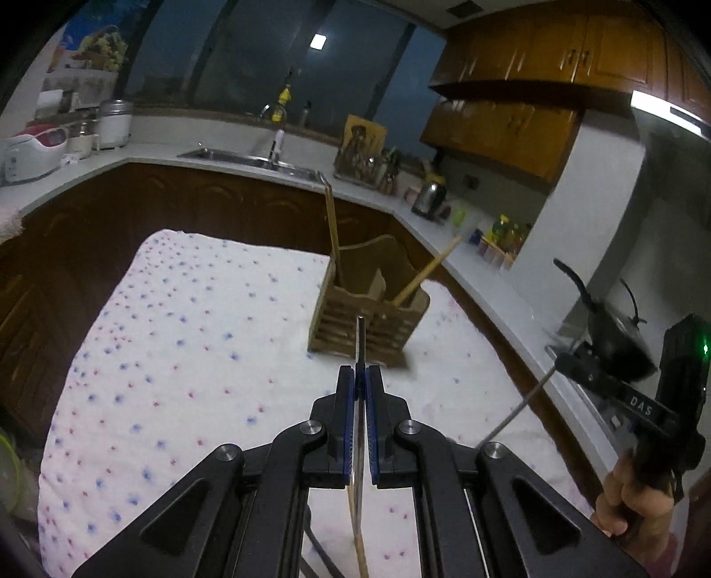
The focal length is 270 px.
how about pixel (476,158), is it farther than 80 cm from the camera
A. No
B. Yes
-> B
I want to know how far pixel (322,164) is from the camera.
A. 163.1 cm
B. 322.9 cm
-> A
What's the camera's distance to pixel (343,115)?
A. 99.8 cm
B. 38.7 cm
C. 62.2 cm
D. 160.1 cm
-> D
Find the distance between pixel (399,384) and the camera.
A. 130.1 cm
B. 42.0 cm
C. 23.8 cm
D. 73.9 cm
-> B
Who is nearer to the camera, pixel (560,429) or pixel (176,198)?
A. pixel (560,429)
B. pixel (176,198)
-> A
